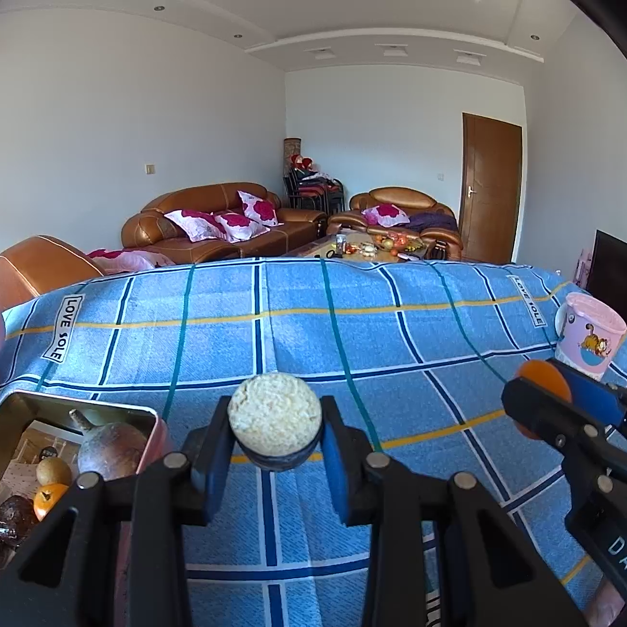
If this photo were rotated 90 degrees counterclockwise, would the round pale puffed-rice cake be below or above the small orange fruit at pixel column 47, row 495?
Above
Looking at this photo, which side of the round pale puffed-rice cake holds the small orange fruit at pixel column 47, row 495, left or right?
Left
